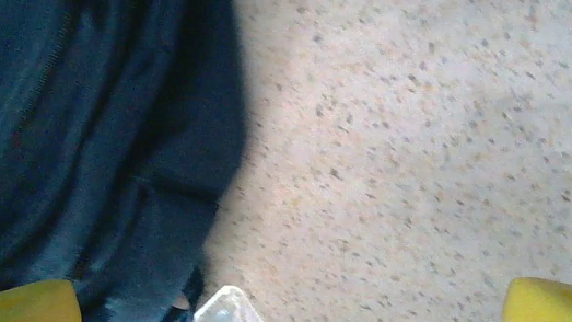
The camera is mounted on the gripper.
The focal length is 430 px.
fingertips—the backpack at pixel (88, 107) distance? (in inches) 5.4 inches
